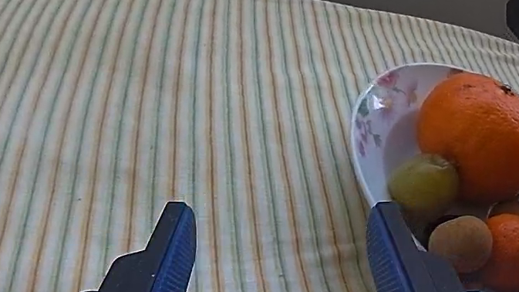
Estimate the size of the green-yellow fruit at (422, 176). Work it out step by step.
Real size: about 2.8 cm
Opposite edges: (422, 154), (422, 213)
Size in the image = 213 - 154 = 59 px
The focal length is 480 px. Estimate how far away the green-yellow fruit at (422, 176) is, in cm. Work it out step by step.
Depth = focal length * real size / size in the image = 480 * 2.8 / 59 = 22.8 cm
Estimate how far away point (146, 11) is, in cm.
30.0
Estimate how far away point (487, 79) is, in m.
0.241
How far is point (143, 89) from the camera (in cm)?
25.3
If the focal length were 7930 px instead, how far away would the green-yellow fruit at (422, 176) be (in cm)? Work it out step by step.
Depth = focal length * real size / size in the image = 7930 * 2.8 / 59 = 376.3 cm
